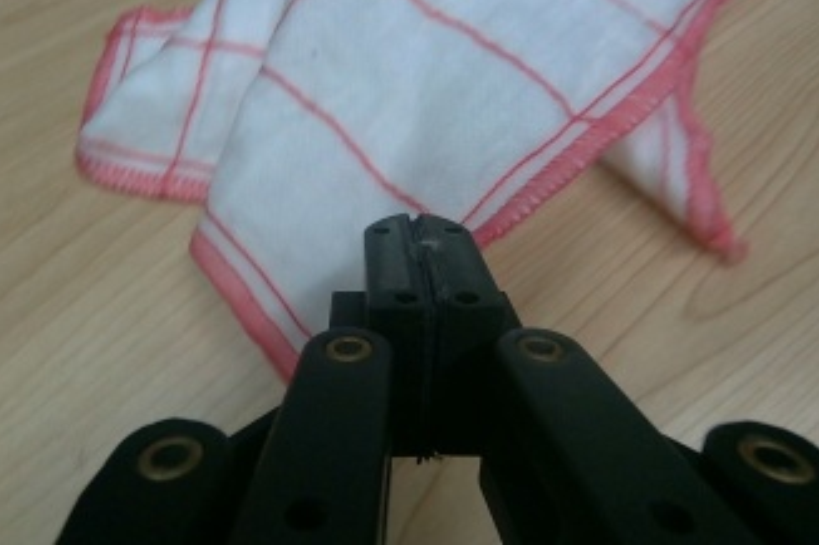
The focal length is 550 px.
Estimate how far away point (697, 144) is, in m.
0.149
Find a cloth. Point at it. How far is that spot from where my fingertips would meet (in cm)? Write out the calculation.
Where the fingertips would meet: pixel (408, 280), depth ≈ 11.4 cm
Cloth: pixel (385, 79), depth ≈ 15.9 cm
Ahead = object depth - fingertip depth = 15.9 - 11.4 = 4.5 cm
Right of the fingertips ≈ -0.3 cm
Down from the fingertips ≈ -5.6 cm
Straight-line distance = sqrt(ahead^2 + right^2 + down^2) = sqrt(4.5^2 + (-0.3)^2 + (-5.6)^2) = 7.2 cm
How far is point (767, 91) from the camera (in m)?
0.161
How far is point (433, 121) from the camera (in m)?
0.154
